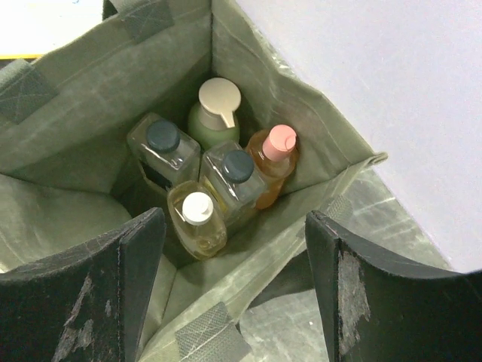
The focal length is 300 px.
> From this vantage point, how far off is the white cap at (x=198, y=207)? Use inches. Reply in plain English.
Depth: 11.4 in.
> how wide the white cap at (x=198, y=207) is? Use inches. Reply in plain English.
Something like 1.2 in.
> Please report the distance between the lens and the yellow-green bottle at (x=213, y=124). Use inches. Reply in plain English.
Roughly 14.1 in from the viewpoint.
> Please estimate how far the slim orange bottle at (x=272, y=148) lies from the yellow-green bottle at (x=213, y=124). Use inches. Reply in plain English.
3.5 in or so.
